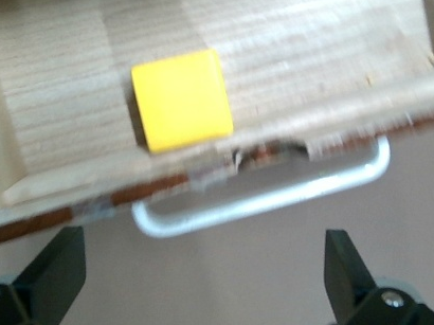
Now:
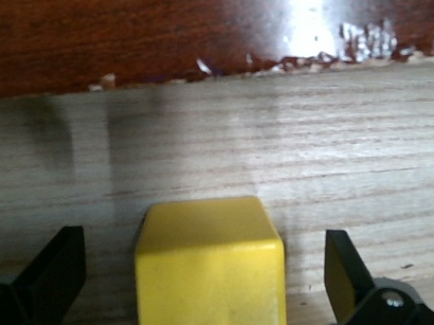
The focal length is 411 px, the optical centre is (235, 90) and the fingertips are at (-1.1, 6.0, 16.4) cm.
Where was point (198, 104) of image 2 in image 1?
out of view
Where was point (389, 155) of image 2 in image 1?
[293, 11]
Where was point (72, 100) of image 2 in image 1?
[78, 6]
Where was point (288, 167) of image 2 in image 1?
[227, 30]
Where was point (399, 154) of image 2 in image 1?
[300, 9]
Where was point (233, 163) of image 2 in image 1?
[189, 33]
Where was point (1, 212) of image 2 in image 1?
[46, 87]
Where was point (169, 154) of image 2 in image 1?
[147, 33]
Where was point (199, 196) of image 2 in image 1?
[171, 57]
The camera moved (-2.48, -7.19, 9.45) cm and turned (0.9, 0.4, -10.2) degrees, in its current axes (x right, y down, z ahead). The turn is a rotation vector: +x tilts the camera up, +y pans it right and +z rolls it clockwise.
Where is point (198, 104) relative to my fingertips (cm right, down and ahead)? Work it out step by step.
In image 1: out of view, so can't triangulate
Estimated depth ≈ 17.9 cm
Right of the camera = (x - centre x) · depth / focal length = (198 - 235) · 17.9 / 411 = -1.6 cm
Down from the camera = (y - centre y) · depth / focal length = (104 - 90) · 17.9 / 411 = 0.6 cm
From the fingertips = (right, down, depth) - fingertips = (-1.6, 0.6, 17.9) - (-1.1, 6.0, 16.4) = (-0.5, -5.4, 1.5) cm
Between the fingers? no
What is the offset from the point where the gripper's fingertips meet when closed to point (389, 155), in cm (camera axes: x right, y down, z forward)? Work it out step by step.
In image 1: (293, 11)
Lens distortion: small
Corrected for the turn = (293, 11) rotated by (-0.9, -0.4, 10.2) degrees = (302, 29)
Parallax in y = 29 - 155 = -126 px
Pixels from centre = 29 - 90 = -61 px
Depth = (focal length · move down - pixels from centre · move ahead) / parallax = (411 · (-7.19) - (-61) · 9.45) / (-126) = (-2955.09 - (-576.45)) / (-126) = -2378.64 / (-126) = 18.9 cm
Right of the camera = (x - centre x) · depth / focal length = (389 - 235) · 18.9 / 411 = 7.1 cm
Down from the camera = (y - centre y) · depth / focal length = (155 - 90) · 18.9 / 411 = 3.0 cm
From the fingertips = (right, down, depth) - fingertips = (7.1, 3.0, 18.9) - (-1.1, 6.0, 16.4) = (8.2, -3.0, 2.5) cm
Between the fingers? no
